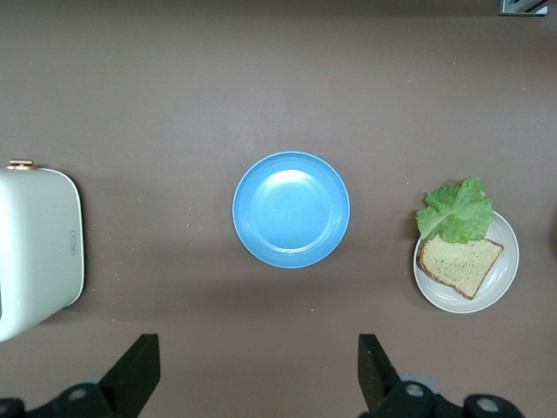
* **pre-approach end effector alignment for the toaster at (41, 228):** left: 12.4 in and up: 0.6 in
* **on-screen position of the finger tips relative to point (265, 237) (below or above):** below
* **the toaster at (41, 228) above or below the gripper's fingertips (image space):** above
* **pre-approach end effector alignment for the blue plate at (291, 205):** right: 1.0 in and up: 1.5 in
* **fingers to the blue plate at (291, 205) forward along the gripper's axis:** 16.8 in
